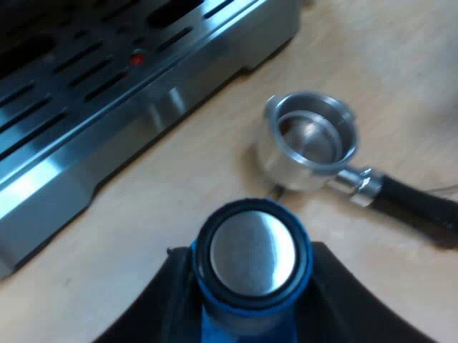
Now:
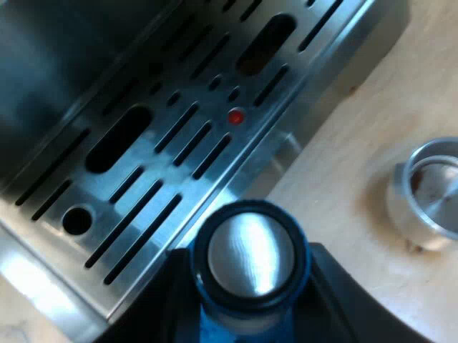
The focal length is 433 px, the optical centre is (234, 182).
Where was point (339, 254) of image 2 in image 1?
[214, 204]
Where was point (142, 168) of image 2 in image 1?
[34, 84]
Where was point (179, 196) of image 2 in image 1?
[64, 112]
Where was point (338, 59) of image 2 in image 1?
[235, 34]
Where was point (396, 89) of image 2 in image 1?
[282, 84]
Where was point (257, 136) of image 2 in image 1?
[154, 77]
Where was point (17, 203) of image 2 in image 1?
out of view
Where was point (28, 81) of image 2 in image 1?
out of view
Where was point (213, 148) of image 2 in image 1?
[110, 78]
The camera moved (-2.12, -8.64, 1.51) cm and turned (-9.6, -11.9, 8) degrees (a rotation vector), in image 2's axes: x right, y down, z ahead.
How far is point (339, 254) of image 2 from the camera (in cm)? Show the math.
Match in image 1: (214, 204)
Lens distortion: small
With the camera's turn undone = (214, 204) rotated by (9.6, 11.9, -8) degrees = (303, 127)
Parallax in y = 127 - 254 = -127 px
Pixels from centre = 127 - 182 = -55 px
Depth = (focal length * move down - pixels from centre * move ahead) / parallax = (433 * (-8.64) - (-55) * 1.51) / (-127) = (-3741.12 - (-83.05)) / (-127) = -3658.07 / (-127) = 28.8 cm
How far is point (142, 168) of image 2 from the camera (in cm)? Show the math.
Match in image 1: (34, 84)
Lens distortion: small
With the camera's turn undone = (34, 84) rotated by (9.6, 11.9, -8) degrees = (112, 37)
Parallax in y = 37 - 168 = -131 px
Pixels from centre = 37 - 182 = -145 px
Depth = (focal length * move down - pixels from centre * move ahead) / parallax = (433 * (-8.64) - (-145) * 1.51) / (-131) = (-3741.12 - (-218.95)) / (-131) = -3522.17 / (-131) = 26.9 cm
